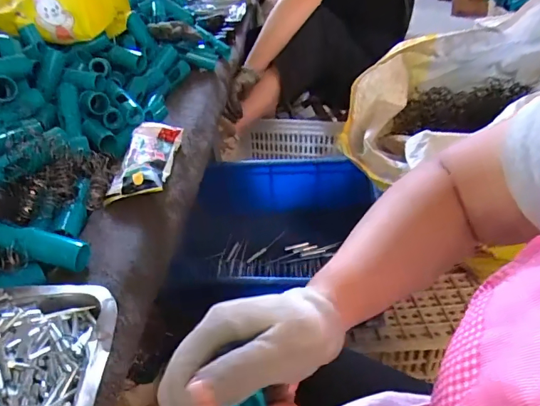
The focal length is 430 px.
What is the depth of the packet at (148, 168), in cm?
55.9
